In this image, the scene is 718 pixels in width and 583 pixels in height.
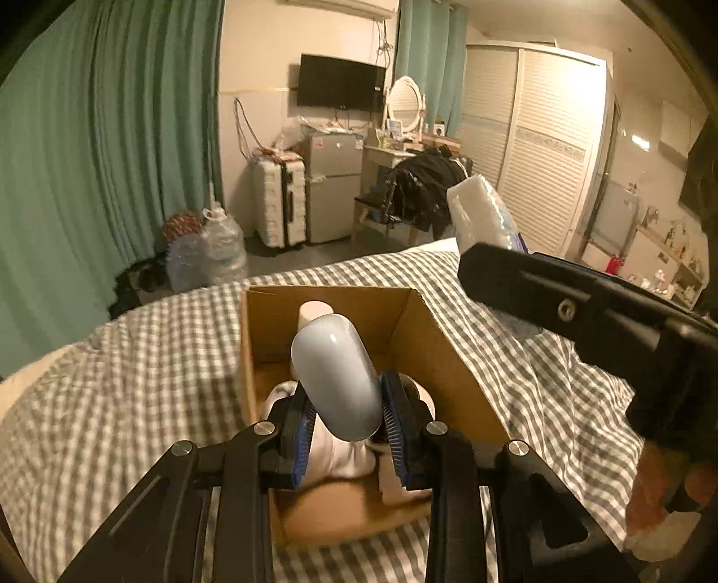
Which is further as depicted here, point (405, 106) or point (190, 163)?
point (405, 106)

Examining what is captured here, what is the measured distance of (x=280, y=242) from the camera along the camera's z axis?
5.799 ft

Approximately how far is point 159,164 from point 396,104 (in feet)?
6.296

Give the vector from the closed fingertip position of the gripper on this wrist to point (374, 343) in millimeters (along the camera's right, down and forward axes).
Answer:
(29, 8, 204)

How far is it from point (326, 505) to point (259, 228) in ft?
6.222

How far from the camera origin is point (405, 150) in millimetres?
1883

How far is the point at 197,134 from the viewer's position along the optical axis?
1.430m

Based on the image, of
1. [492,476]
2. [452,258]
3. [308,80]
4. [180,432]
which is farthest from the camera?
[308,80]

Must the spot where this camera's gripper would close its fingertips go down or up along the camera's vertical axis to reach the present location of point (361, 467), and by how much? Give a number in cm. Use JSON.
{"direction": "down", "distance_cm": 10.8}

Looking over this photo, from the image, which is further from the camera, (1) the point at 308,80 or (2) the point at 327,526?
(1) the point at 308,80

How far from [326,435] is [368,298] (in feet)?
0.505

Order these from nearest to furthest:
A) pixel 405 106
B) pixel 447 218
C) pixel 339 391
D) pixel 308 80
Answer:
pixel 339 391 < pixel 447 218 < pixel 308 80 < pixel 405 106

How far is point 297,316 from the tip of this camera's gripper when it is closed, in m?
0.155

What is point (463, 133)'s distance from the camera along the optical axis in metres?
2.277

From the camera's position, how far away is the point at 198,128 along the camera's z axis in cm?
140.8

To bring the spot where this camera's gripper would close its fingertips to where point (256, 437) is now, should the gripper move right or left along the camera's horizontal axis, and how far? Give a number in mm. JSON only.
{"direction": "left", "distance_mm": 28}

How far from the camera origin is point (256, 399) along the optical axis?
0.269m

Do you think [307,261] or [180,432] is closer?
[180,432]

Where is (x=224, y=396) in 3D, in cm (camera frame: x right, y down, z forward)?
(-14.0, 9.8, 27.4)

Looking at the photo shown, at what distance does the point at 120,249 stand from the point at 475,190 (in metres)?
2.179

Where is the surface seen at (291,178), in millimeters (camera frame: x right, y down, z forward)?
(-358, -783, 1524)

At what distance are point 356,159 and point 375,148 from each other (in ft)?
0.924

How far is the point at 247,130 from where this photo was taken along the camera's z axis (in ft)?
5.056

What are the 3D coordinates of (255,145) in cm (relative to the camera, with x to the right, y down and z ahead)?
(-67.1, -115.3, 163.2)

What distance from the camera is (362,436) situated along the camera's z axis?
0.097 metres

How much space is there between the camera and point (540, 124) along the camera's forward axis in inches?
60.78

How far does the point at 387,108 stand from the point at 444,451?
245.2 centimetres
